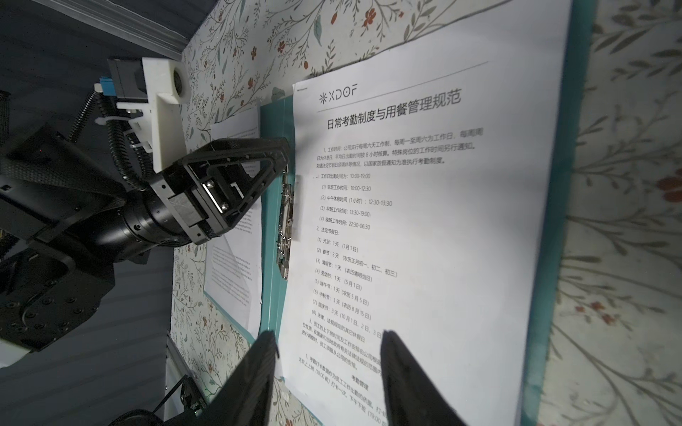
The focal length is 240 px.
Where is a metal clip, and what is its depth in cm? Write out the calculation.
Pixel: (287, 188)
Edges: (281, 276), (288, 183)
Apparent size = √((288 - 281)² + (276 - 183)²) = 93 px
Actual size ≈ 10.1 cm
Distance = focal length × actual size / apparent size = 240 × 10.1 / 93 = 26.1 cm
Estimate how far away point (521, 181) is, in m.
0.12
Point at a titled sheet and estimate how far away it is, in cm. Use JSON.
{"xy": [425, 127], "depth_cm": 16.4}
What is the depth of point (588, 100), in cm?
11.2
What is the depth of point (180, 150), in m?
0.22
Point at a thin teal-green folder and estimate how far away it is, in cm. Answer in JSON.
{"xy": [278, 111], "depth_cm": 30.0}
